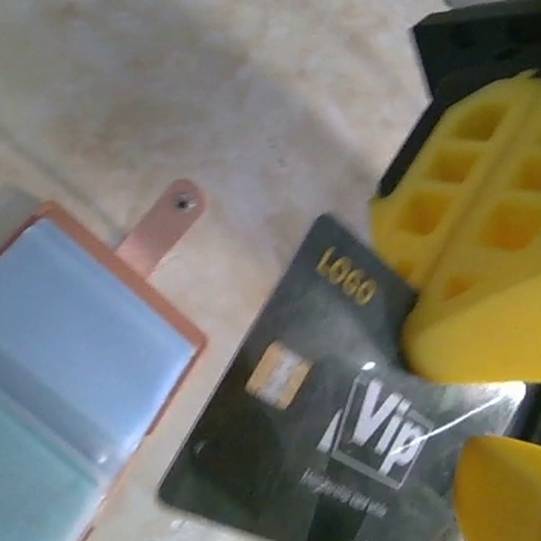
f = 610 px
1. how far the dark card from gripper fingers
25 millimeters
